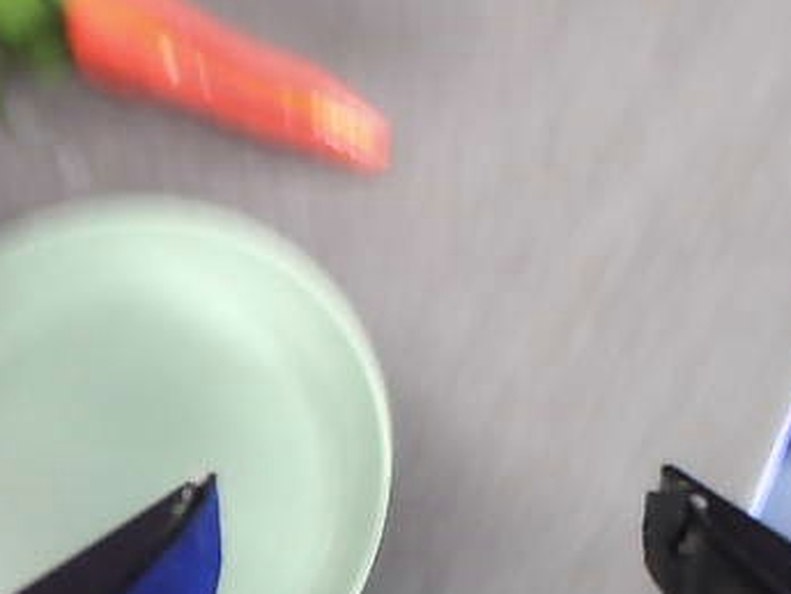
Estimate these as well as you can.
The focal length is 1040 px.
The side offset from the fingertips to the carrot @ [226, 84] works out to 8.4cm to the left.
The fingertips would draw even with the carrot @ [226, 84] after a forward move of 30.5cm.
